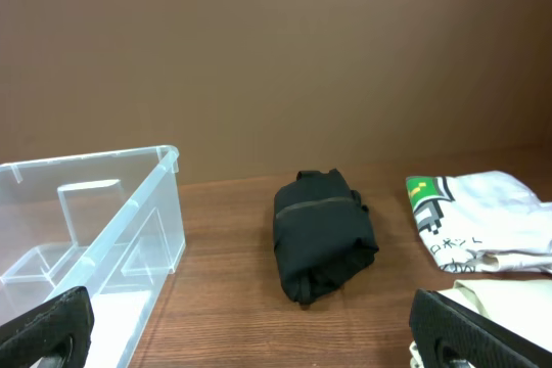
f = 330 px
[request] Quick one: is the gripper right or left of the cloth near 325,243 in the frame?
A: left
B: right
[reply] A
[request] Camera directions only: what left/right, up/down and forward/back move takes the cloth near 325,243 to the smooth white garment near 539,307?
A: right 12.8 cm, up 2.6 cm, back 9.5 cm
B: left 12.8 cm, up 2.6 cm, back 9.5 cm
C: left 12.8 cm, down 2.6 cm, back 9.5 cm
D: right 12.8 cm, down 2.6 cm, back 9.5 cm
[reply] D
